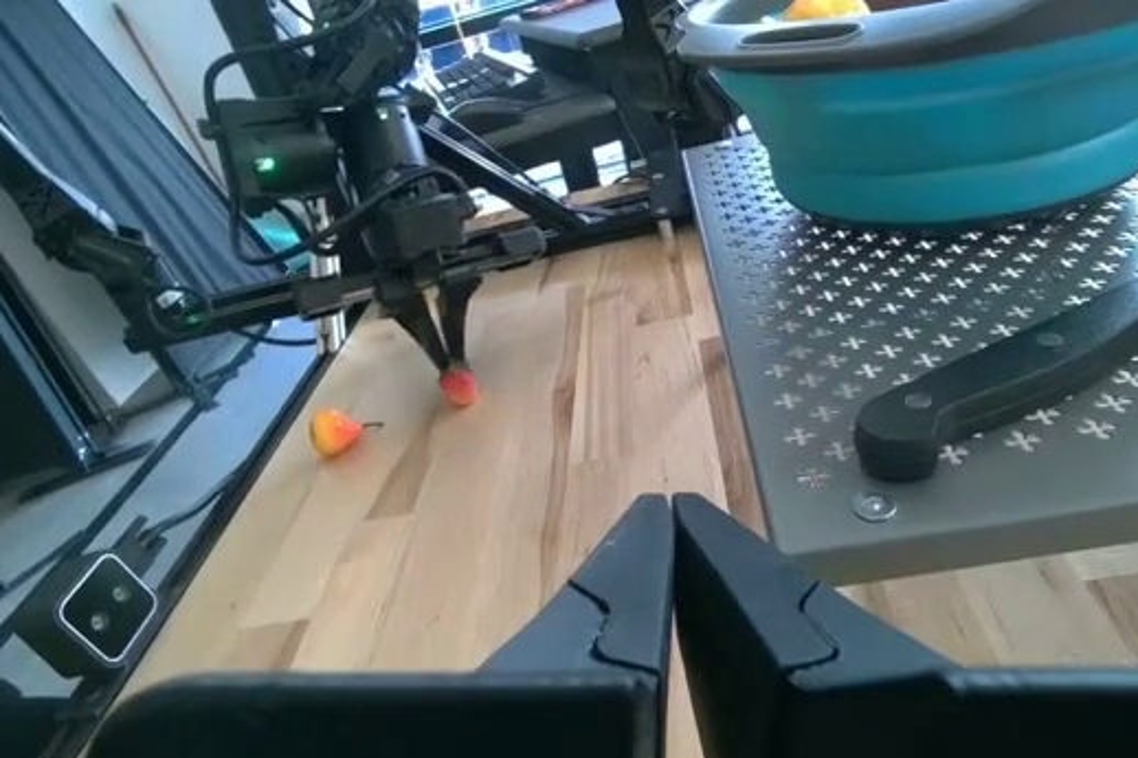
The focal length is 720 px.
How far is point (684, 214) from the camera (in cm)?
67.7
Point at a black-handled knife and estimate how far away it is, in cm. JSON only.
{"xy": [1044, 363], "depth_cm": 16.2}
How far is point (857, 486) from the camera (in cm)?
16.0
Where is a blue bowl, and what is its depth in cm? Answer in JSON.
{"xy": [976, 139], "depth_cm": 21.0}
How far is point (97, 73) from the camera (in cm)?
254.5
